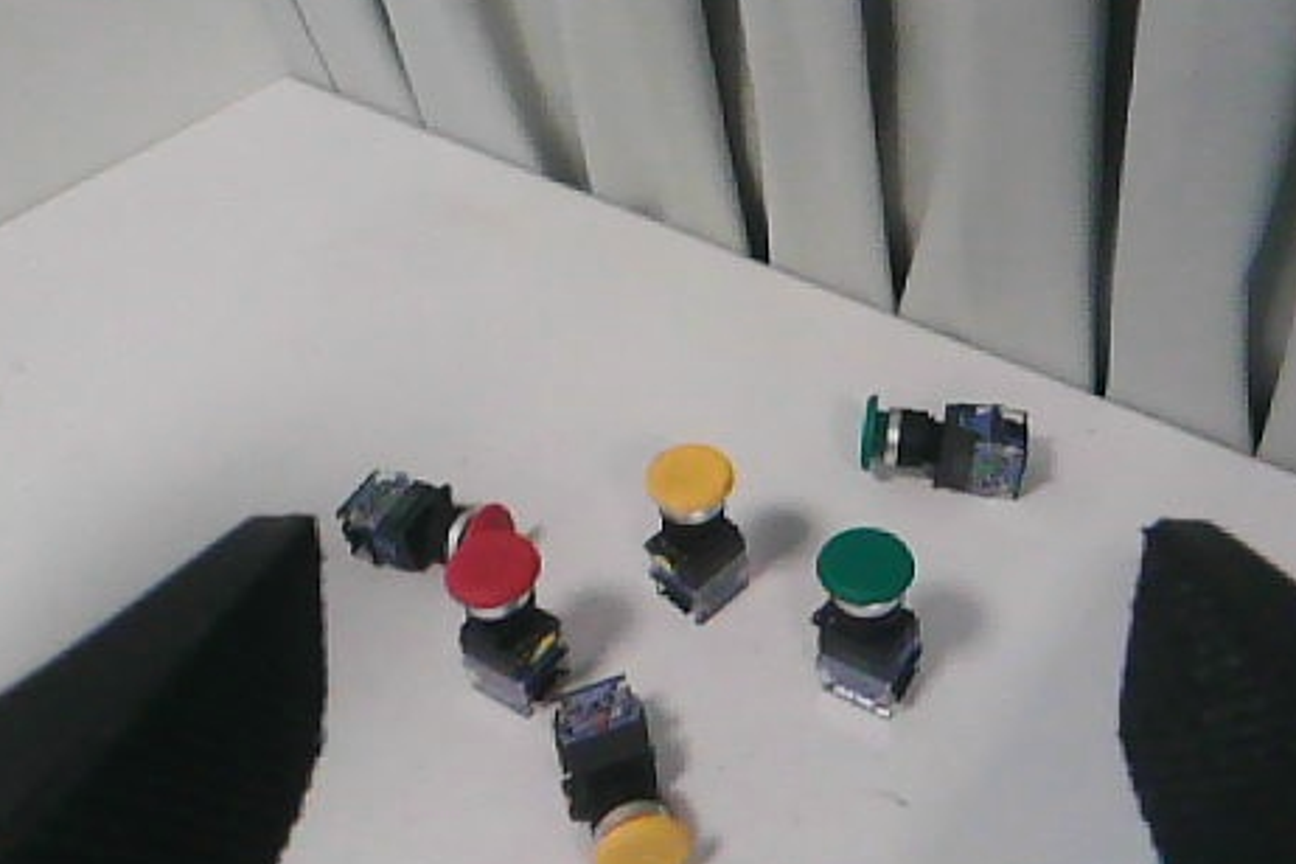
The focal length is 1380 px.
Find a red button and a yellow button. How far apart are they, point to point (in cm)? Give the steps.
Red button: pixel (492, 570), depth ~ 55.8 cm
Yellow button: pixel (640, 856), depth ~ 51.4 cm
Difference in the image plane ~ 11.5 cm
Depth difference = 55.8 - 51.4 = 4.4 cm
Total distance = sqrt(difference in the image plane**2 + depth difference**2) = sqrt(11.5**2 + 4.4**2) = 12.3 cm
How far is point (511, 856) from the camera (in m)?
0.54
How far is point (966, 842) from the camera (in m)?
0.53
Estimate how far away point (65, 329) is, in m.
0.83
